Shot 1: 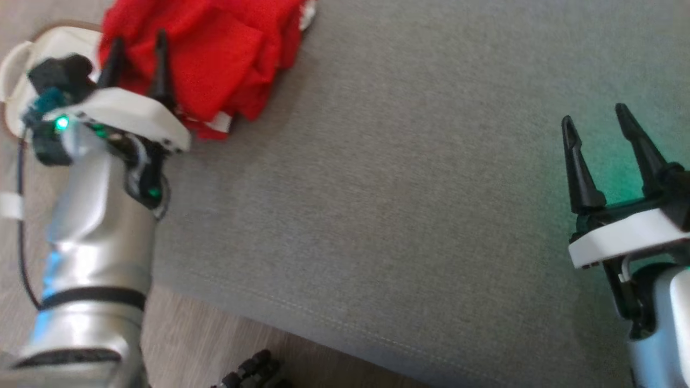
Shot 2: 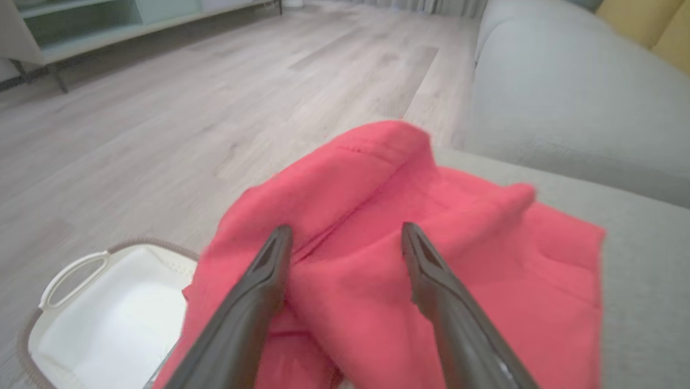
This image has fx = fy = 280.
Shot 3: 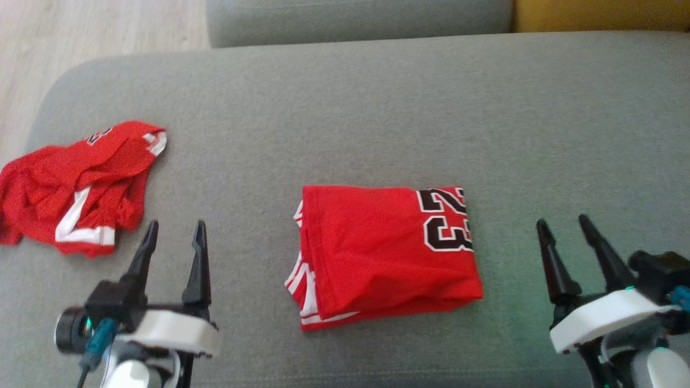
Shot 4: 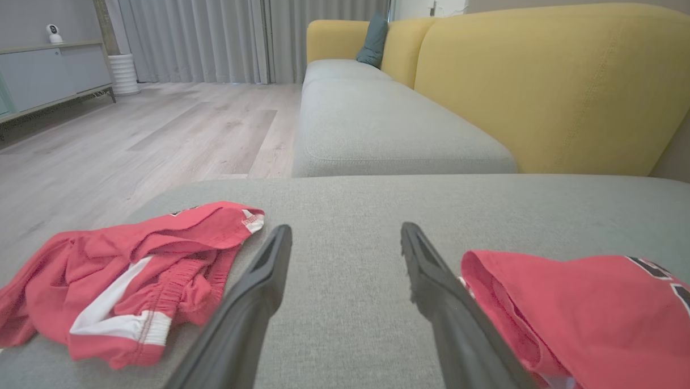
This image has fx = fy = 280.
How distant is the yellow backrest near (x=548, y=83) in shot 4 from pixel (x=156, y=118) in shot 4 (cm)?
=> 236.5
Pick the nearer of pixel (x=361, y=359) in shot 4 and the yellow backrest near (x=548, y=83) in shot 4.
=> pixel (x=361, y=359) in shot 4
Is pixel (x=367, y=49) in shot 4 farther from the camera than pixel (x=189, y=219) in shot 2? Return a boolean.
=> true
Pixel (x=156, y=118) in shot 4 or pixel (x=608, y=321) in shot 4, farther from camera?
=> pixel (x=156, y=118) in shot 4
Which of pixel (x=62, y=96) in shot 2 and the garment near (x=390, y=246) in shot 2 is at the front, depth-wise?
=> garment near (x=390, y=246) in shot 2
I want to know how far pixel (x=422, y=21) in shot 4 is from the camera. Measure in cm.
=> 160.2
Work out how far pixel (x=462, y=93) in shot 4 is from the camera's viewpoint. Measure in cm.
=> 105.5
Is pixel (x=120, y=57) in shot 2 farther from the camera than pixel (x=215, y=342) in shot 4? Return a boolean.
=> true
